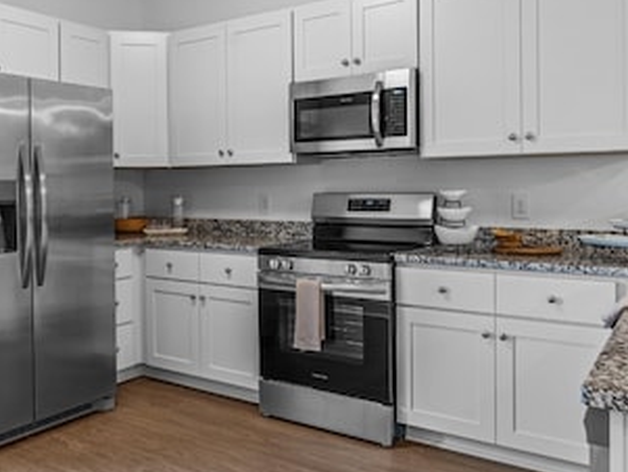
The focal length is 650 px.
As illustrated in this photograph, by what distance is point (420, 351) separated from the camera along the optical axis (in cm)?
319

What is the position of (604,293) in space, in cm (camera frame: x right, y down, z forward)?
(116, 22, 275)

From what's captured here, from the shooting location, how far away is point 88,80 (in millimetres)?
4063

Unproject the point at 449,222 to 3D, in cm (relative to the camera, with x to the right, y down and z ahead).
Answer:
(70, -8, 348)

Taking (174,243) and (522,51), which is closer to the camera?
(522,51)

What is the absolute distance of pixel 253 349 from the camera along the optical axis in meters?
3.73

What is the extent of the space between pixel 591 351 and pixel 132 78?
3.18 metres

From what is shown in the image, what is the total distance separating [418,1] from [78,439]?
112 inches

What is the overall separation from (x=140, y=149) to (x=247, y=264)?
1260 millimetres

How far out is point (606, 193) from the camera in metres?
3.30

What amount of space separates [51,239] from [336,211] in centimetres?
163

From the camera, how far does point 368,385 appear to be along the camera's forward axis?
3243 millimetres

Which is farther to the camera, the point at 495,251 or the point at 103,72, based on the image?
the point at 103,72

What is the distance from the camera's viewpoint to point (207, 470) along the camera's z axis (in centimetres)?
294

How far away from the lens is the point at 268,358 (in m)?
3.55

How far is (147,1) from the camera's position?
489 centimetres

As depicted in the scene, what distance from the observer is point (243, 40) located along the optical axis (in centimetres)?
399

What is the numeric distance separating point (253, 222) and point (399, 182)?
3.66 feet

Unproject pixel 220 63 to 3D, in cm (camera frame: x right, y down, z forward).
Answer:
(-61, -112, 409)

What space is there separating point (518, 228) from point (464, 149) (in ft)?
1.77
